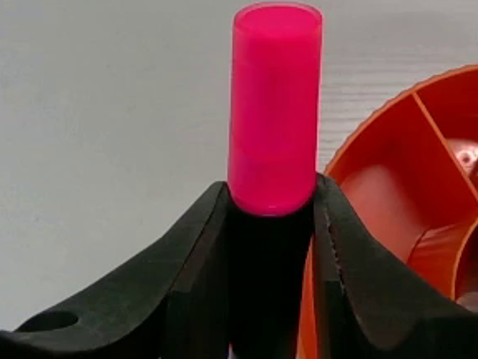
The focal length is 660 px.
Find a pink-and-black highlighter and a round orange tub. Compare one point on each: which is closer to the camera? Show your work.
Pink-and-black highlighter: at (274, 34), depth ≈ 11.1 cm
Round orange tub: at (407, 170), depth ≈ 24.9 cm
Depths: 11.1 < 24.9
Closer: pink-and-black highlighter
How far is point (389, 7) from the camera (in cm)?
32.3
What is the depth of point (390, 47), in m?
0.318
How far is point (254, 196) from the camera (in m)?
0.123
